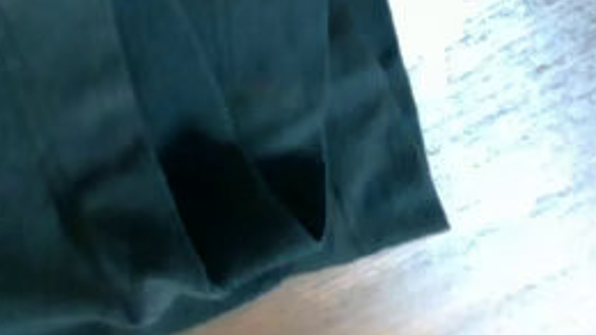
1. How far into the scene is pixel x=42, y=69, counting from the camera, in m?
0.142 m
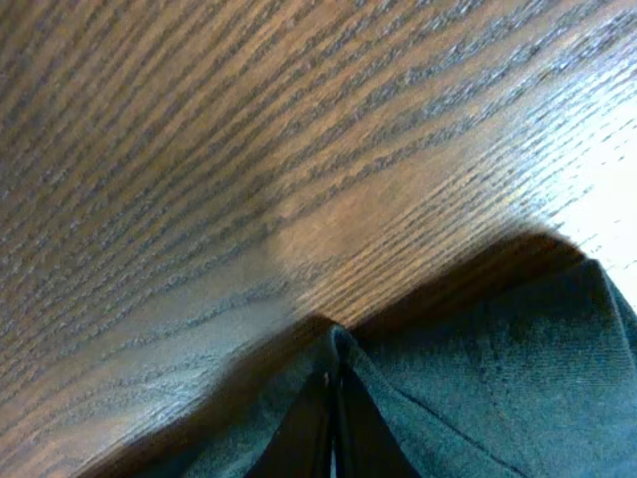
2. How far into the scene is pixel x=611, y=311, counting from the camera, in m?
0.084 m
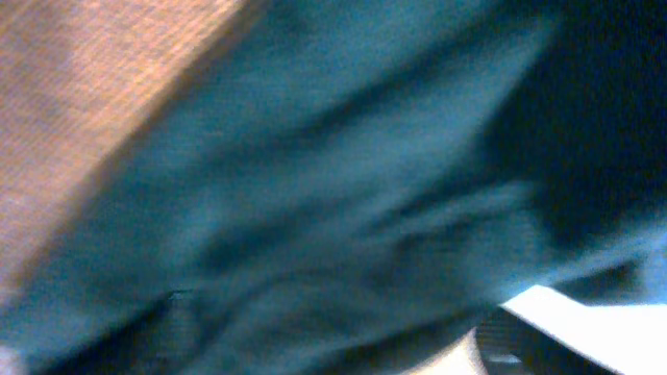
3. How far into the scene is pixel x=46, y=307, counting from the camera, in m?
0.092 m
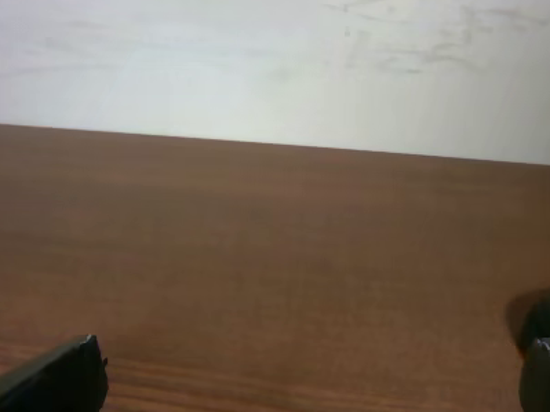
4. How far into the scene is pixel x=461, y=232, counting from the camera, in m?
0.448 m
